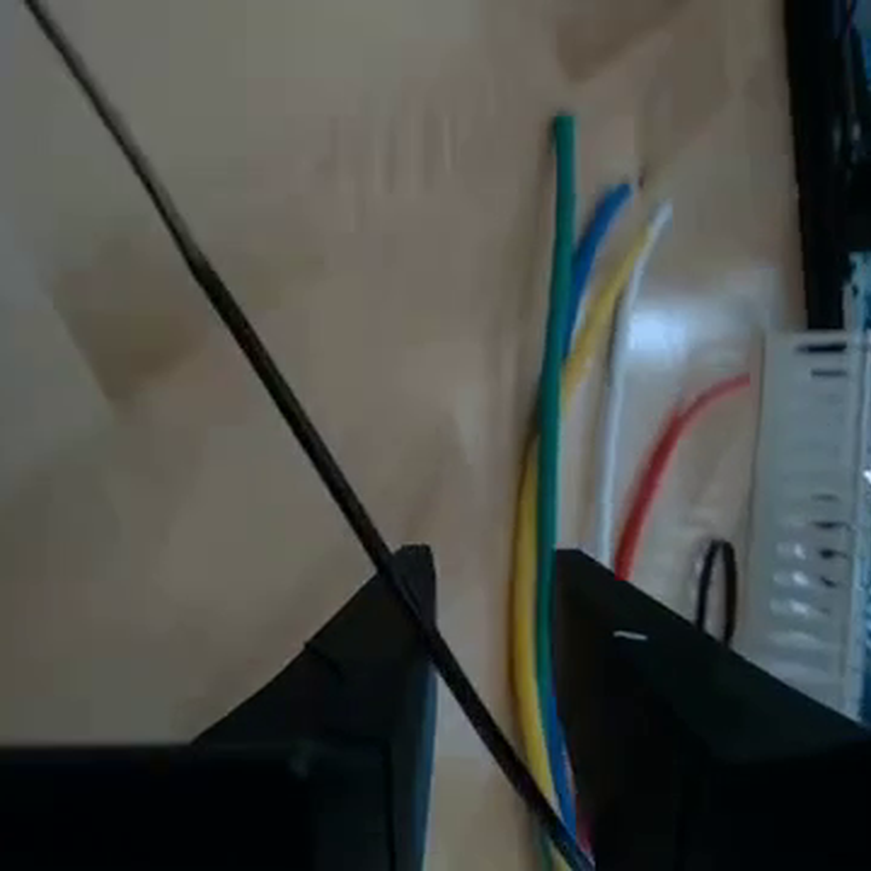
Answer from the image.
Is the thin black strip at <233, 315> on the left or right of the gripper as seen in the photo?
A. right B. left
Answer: B. left
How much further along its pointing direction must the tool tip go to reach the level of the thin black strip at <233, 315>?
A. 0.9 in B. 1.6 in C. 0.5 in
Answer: A. 0.9 in
